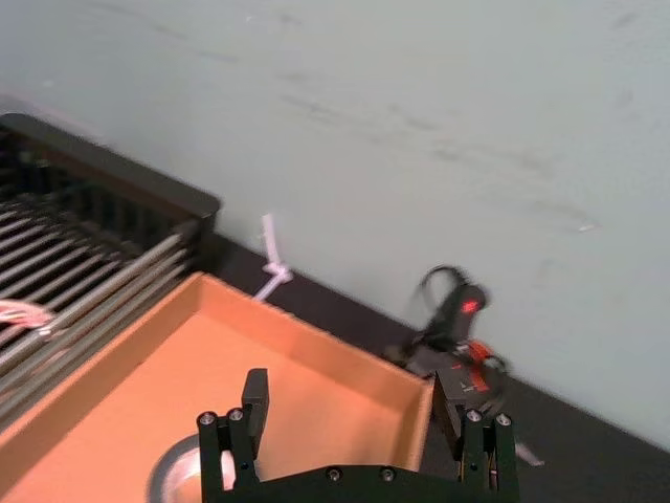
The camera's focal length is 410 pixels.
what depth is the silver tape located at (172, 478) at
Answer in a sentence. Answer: That's 23.2 cm.
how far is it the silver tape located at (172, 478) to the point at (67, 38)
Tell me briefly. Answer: About 43.1 cm apart.
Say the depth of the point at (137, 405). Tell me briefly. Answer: Close to 26.8 cm.
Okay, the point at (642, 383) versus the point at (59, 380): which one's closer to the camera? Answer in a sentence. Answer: The point at (59, 380) is closest.
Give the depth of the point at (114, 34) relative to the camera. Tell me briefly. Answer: About 38.8 cm.
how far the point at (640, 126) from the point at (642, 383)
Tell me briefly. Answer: About 22.1 cm.
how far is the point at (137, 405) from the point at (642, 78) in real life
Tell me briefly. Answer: 38.4 cm
